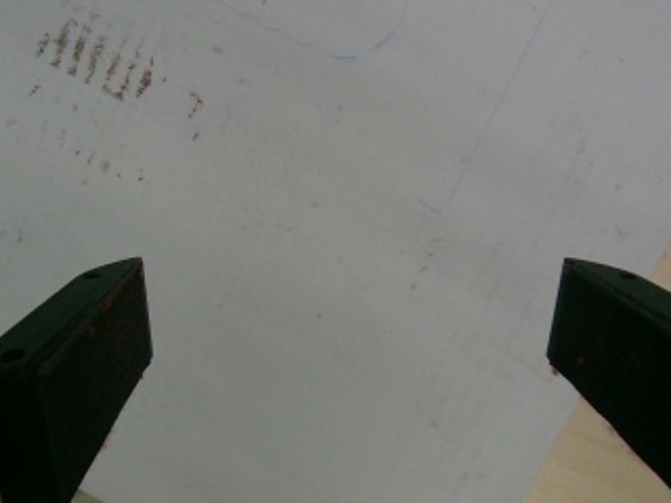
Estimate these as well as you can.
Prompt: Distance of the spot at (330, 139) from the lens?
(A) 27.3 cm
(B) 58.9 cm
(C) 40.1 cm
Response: A

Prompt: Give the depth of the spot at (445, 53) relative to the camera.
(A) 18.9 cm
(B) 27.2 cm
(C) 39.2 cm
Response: B

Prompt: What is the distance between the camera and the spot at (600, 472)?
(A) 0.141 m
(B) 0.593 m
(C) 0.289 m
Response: C

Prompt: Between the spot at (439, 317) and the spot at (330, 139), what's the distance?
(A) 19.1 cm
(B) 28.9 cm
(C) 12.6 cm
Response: C

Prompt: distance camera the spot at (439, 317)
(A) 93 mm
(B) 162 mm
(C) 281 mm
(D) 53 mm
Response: C

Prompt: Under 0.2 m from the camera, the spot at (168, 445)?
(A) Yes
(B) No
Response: B

